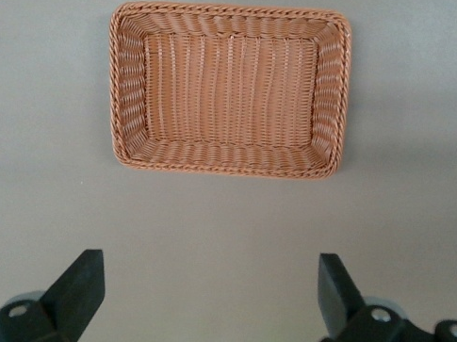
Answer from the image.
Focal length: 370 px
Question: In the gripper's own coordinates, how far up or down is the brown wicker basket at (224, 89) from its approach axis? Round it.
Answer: up by 4 in

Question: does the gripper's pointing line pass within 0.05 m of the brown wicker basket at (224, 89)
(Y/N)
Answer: N

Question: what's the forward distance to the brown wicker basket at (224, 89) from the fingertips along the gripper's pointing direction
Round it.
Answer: 17 in

